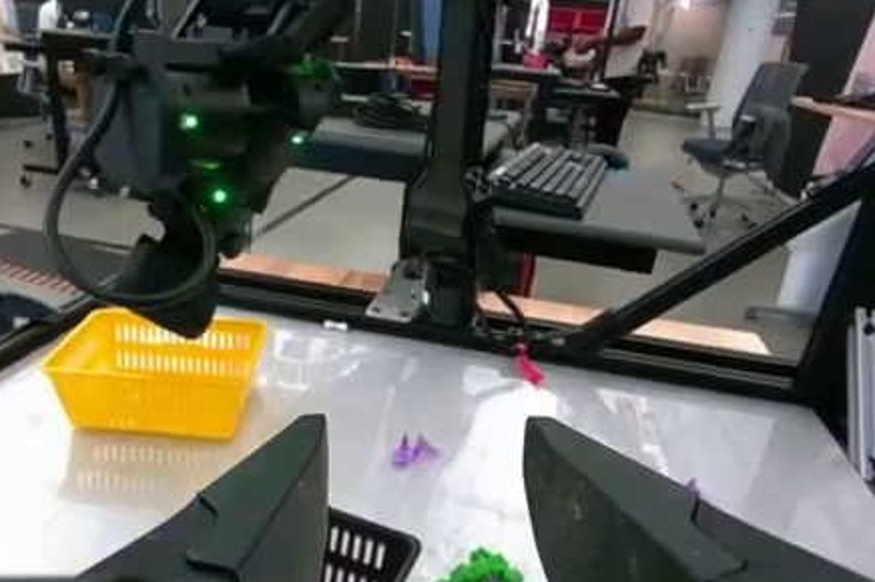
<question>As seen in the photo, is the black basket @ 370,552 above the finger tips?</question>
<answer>no</answer>
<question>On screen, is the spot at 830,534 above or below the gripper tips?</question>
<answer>below</answer>
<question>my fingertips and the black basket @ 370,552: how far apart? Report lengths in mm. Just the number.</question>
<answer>260</answer>
